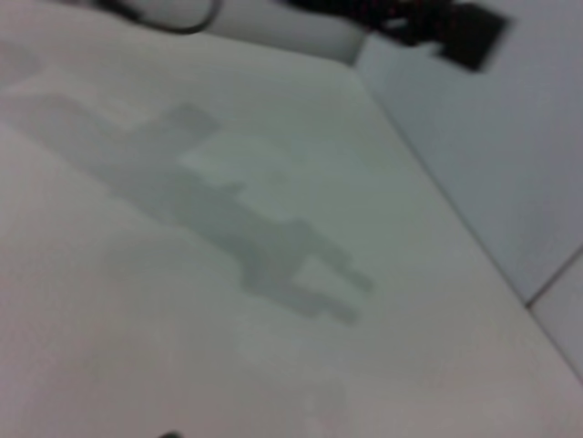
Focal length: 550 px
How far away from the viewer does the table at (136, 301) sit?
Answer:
35.2 cm
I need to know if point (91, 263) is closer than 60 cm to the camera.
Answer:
yes
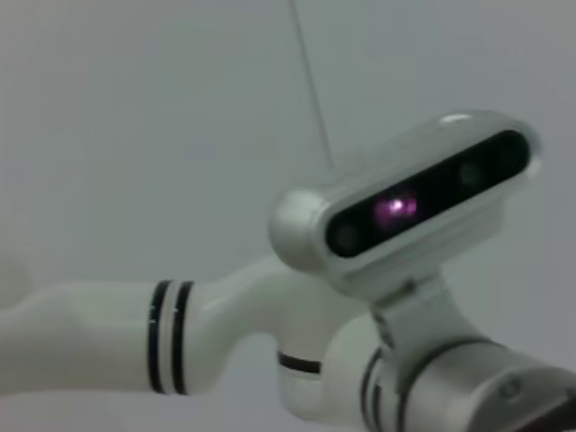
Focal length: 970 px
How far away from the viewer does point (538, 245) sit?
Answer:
79.5 cm
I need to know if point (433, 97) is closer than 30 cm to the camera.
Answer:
no
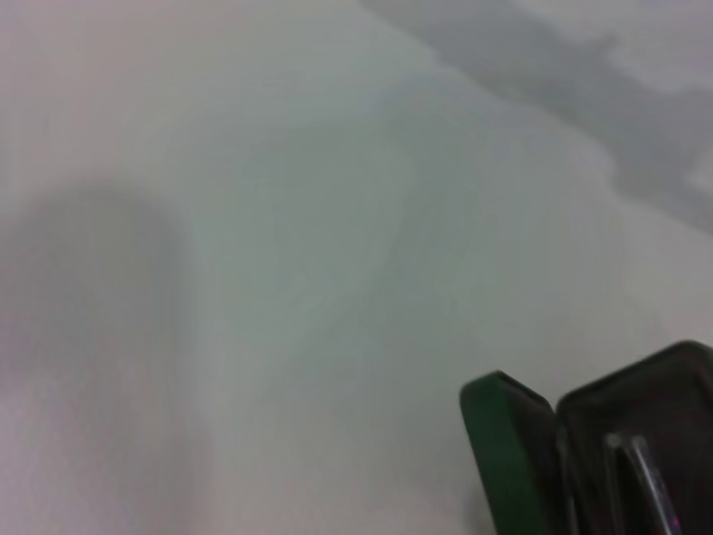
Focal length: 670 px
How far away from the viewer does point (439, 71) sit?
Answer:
38.6 cm
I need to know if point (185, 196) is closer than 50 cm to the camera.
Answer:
yes
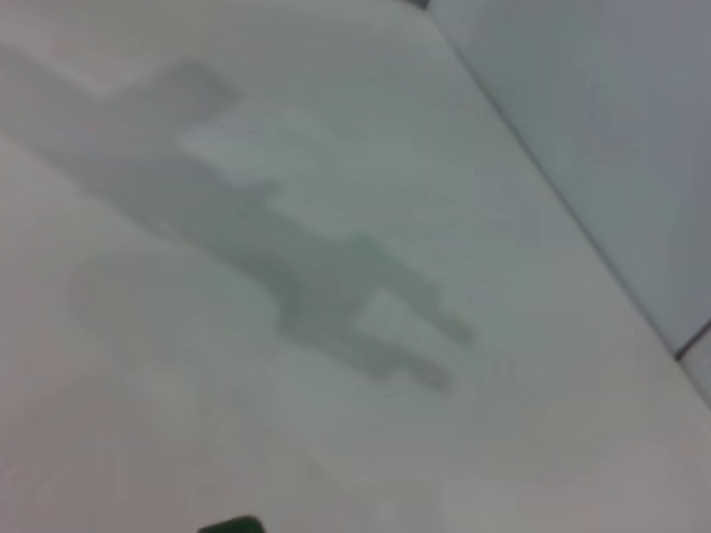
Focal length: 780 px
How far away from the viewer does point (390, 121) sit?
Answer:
56.0 cm
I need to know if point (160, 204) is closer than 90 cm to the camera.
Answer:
yes
